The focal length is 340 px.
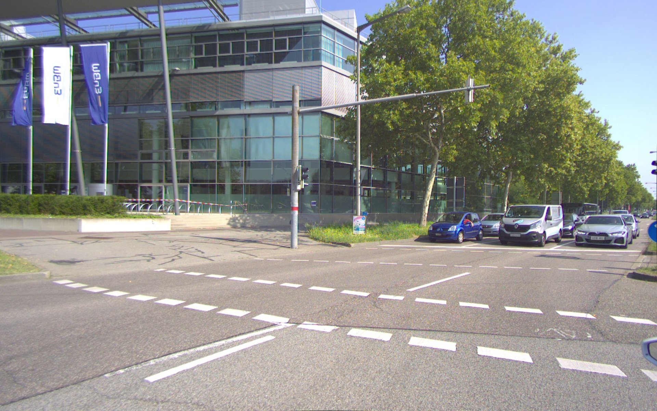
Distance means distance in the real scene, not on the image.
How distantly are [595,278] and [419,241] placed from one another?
8672 millimetres

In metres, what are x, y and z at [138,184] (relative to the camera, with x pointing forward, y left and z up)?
(31.38, 17.91, 2.14)

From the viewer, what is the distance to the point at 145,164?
37.9 meters

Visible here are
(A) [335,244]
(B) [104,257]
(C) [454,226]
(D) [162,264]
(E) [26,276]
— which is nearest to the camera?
(E) [26,276]

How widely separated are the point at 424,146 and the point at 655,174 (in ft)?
51.4

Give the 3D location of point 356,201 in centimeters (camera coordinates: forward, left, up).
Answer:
(1652, -122, 28)

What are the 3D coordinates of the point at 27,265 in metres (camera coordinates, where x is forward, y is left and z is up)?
(8.01, 7.20, -1.31)

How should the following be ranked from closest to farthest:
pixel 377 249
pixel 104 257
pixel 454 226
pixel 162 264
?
1. pixel 162 264
2. pixel 104 257
3. pixel 377 249
4. pixel 454 226

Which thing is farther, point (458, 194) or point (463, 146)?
point (463, 146)

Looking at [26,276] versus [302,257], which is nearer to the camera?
[26,276]

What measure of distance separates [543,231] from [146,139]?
3820 cm

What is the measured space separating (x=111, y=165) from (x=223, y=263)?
37600 mm

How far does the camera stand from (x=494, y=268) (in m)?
9.06

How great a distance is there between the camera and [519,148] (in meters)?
28.5

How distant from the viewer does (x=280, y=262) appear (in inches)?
391

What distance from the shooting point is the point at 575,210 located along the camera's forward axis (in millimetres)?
40584

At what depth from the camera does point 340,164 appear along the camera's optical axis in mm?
40205

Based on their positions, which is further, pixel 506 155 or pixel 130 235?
pixel 506 155

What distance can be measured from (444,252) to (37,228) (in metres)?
19.3

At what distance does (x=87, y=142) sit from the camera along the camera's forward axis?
105 feet

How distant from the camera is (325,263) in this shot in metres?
9.44

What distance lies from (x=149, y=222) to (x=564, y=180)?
56280 millimetres

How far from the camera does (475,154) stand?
29.3 metres
